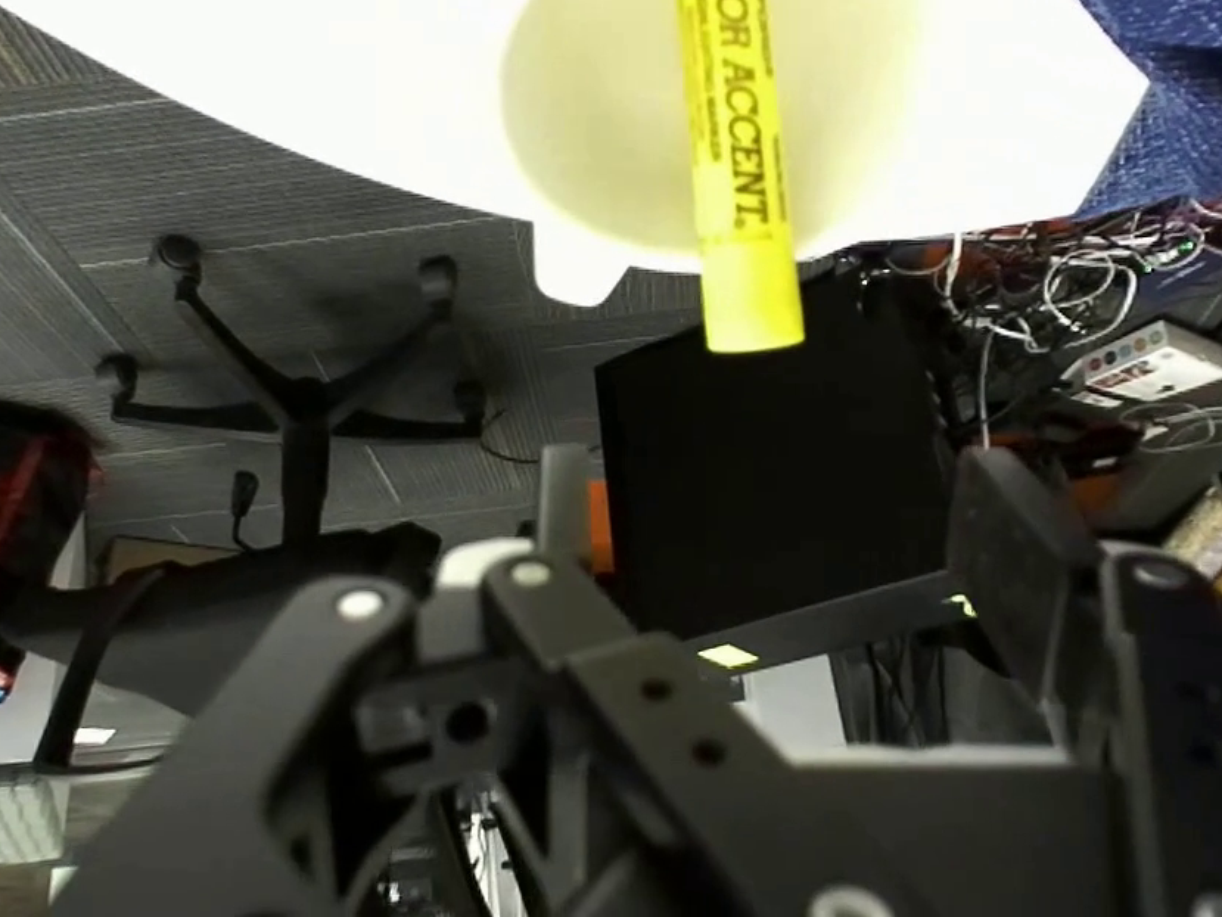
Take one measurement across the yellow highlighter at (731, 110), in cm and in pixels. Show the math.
True size ~ 1.5 cm
Opposite edges: (688, 115), (778, 106)
Size in the image = sqrt((778 - 688)**2 + (115 - 106)**2) = 90 px
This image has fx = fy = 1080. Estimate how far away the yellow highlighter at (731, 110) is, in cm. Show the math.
Distance from the camera = focal length * true size / size in the image = 1080 * 1.5 / 90 = 18.0 cm
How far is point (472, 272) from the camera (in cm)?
163.1
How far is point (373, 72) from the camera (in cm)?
28.0
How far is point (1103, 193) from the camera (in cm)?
34.8
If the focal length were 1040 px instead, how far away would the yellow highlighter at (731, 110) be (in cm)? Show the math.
Distance from the camera = focal length * true size / size in the image = 1040 * 1.5 / 90 = 17.3 cm
